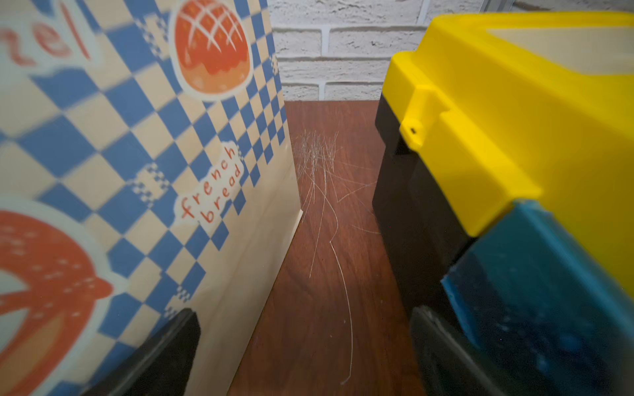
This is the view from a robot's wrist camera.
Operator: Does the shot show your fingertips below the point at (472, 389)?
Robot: no
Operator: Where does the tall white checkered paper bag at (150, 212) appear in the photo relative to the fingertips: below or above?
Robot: above
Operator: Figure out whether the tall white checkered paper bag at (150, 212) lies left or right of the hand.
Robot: left
